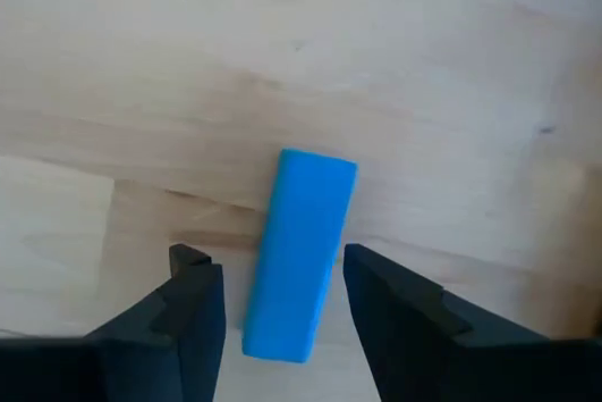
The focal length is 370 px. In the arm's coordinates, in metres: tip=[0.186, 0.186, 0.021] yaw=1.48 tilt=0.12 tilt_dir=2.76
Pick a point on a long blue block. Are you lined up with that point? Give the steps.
Long blue block: at (316, 176)
Spot straight below the gripper: (288, 243)
Offset right in the picture: about 0.009 m
Offset up in the picture: about 0.022 m
Picture right, in the arm's axes = (cos(yaw), sin(yaw)) = (cos(1.48), sin(1.48)) = (0.091, 0.996)
Picture up, in the arm's axes = (-sin(yaw), cos(yaw)) = (-0.996, 0.091)
Move = offset right * picture right + offset up * picture up = 0.009 * (0.091, 0.996) + 0.022 * (-0.996, 0.091) = (-0.021, 0.011) m
New position = tip + move = (0.186, 0.186) + (-0.021, 0.011) = (0.165, 0.197) m
Length of the move = sqrt((-0.021)^2 + 0.011^2) = 0.024 m
Lined up (within 0.02 m)? 0.024 >= 0.02, so no
